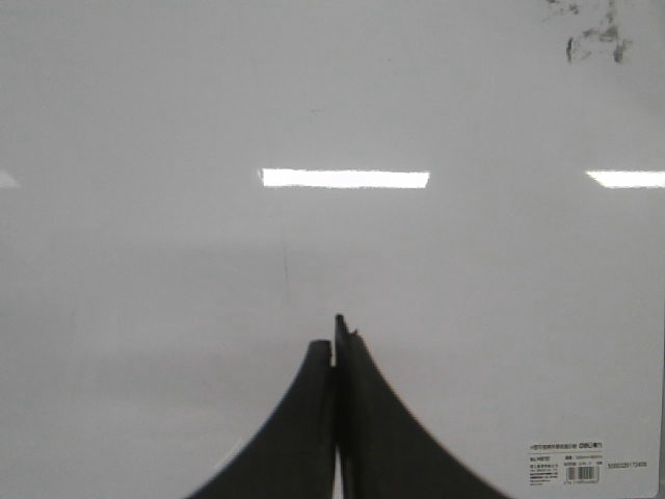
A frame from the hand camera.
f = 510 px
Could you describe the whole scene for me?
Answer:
A glossy whitish surface, which looks like a whiteboard, fills most of the view and reflects bright strips of light. There are dark smudges near the top right and a printed label with a barcode at the bottom right. The dark, blurry tips of a gripper point in from the bottom centre.
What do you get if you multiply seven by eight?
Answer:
Fifty-six
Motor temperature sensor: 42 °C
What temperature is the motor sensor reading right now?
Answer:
42 °C
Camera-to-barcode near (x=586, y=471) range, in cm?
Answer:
29.5
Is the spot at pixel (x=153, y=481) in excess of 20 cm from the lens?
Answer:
yes
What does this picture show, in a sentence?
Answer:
It shows a dark gripper in front of a shiny, pale board-like surface with light reflections, some dark smudges and a barcode label in a corner.
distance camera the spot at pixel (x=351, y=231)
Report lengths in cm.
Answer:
35.2
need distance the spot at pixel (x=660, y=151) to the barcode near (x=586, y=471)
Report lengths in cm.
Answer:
19.4
